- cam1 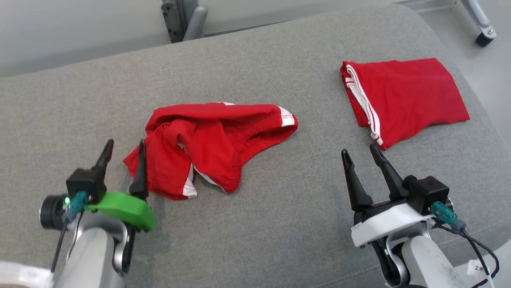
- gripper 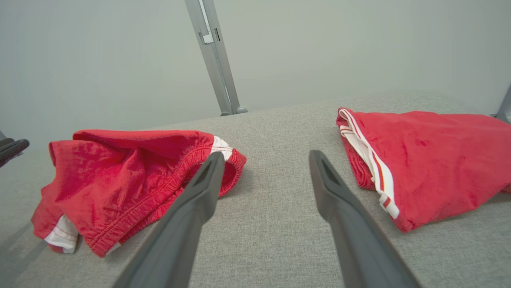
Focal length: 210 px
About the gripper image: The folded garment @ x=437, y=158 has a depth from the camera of 21.6 centimetres.
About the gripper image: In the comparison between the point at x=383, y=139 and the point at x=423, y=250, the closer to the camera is the point at x=423, y=250.
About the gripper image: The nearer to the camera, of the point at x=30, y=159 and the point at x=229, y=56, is the point at x=30, y=159.
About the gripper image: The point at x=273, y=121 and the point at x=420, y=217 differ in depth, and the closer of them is the point at x=420, y=217.
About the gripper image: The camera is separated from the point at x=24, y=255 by 24.2 centimetres.
